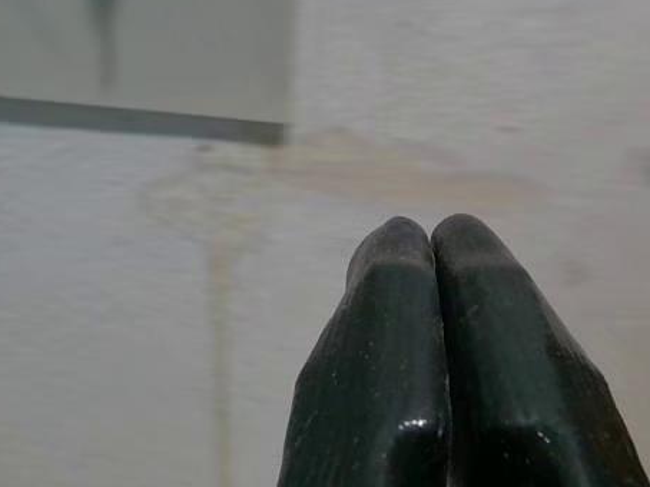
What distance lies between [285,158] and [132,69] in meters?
0.065

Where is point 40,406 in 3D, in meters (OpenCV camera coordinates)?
(-0.135, 0.077, 0.295)

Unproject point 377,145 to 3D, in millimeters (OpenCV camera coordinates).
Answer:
(21, -40, 232)

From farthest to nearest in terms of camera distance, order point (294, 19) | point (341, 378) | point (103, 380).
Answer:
point (103, 380)
point (294, 19)
point (341, 378)

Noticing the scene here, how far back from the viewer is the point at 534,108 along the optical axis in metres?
0.222

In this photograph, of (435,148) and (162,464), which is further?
(162,464)

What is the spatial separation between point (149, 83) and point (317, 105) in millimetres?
63

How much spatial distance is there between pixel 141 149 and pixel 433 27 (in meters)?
0.122

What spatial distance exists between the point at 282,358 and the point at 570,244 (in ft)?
0.468

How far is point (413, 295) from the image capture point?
7.0 cm

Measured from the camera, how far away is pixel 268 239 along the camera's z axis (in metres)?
0.252

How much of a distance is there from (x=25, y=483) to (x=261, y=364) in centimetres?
14.3

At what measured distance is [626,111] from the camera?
0.727 ft

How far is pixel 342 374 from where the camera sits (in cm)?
6.2

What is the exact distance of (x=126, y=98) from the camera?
22.2 cm

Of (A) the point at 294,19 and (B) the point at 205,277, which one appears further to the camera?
(B) the point at 205,277

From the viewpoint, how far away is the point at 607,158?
0.759ft

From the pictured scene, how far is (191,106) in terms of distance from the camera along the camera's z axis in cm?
22.4

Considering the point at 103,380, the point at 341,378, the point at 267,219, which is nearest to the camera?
the point at 341,378

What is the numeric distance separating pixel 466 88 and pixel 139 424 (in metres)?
0.223

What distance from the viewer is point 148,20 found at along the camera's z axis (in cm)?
20.8

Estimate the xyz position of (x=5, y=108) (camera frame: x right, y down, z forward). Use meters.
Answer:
(-0.120, -0.051, 0.226)
